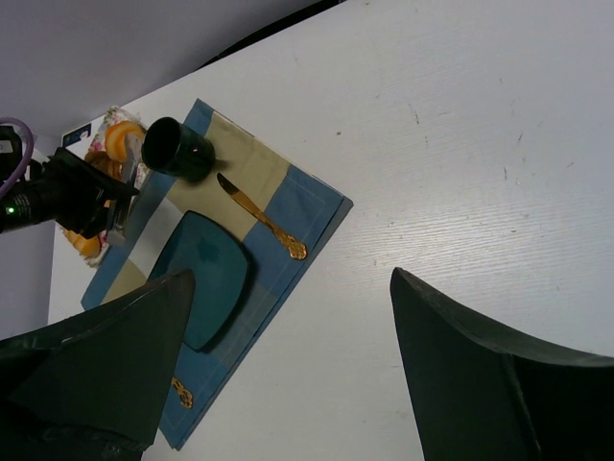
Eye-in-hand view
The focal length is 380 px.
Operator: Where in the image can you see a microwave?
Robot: I can't tell, because I don't see any microwave.
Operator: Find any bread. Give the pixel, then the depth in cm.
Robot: (117,139), 73 cm
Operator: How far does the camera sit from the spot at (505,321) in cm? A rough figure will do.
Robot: Roughly 41 cm.
